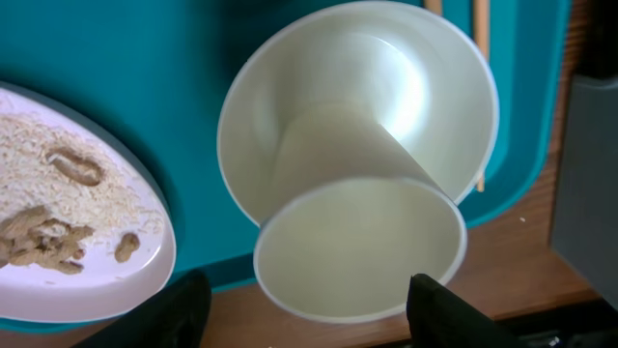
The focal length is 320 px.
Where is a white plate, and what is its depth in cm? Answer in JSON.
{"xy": [48, 296], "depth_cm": 23.4}
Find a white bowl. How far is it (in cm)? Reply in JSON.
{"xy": [372, 58], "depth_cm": 15.0}
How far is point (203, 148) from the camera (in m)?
0.182
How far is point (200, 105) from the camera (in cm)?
16.7
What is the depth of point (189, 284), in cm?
8.1
